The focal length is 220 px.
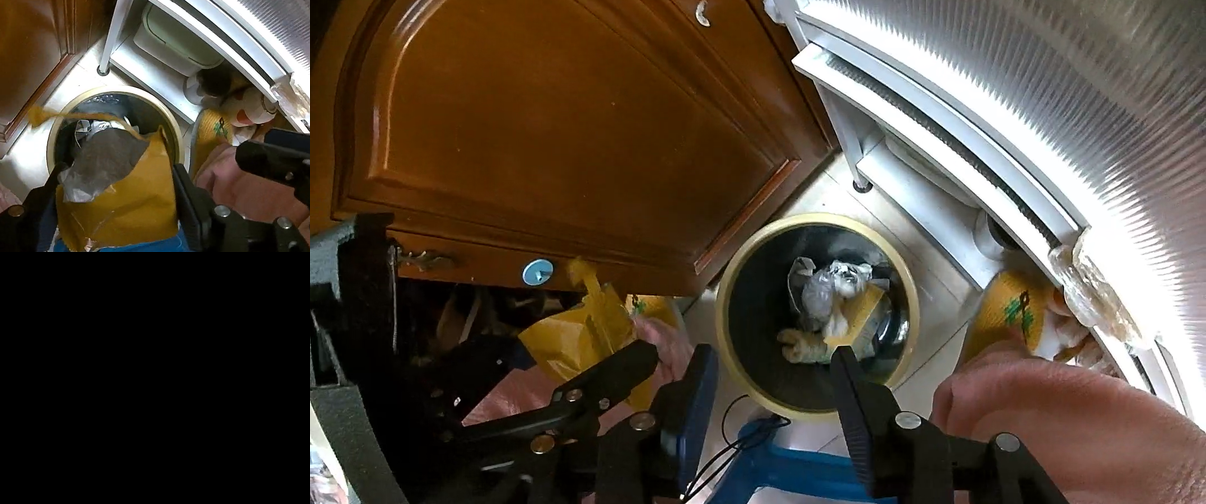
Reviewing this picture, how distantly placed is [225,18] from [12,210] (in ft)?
0.921

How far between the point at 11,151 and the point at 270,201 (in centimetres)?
67.2

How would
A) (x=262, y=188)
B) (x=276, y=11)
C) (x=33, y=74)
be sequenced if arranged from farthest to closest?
(x=33, y=74) > (x=262, y=188) > (x=276, y=11)

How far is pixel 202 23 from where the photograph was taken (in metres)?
0.269

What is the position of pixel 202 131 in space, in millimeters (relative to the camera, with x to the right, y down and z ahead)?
(115, 13, 533)

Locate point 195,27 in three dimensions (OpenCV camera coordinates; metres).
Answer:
(0.058, -0.129, 0.274)

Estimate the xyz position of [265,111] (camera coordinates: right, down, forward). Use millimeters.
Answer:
(236, -26, 432)

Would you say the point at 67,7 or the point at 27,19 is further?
the point at 67,7

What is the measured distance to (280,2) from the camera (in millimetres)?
186

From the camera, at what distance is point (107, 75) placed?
2.129 feet

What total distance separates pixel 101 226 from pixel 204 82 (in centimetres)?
45.2

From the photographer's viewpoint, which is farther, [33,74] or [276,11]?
[33,74]

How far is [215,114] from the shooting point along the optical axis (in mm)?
530

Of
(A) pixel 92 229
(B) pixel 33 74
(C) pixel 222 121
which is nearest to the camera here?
(A) pixel 92 229

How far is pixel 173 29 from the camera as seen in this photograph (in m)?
0.374

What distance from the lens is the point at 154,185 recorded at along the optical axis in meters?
0.094

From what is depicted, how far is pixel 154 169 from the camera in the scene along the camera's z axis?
0.098 metres

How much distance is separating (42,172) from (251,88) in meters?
0.614

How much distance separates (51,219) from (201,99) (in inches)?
19.83

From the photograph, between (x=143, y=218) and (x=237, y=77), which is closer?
(x=143, y=218)

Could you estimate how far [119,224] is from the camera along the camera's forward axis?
0.087 metres

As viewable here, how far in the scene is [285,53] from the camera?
237mm

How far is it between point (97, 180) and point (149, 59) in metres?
0.489
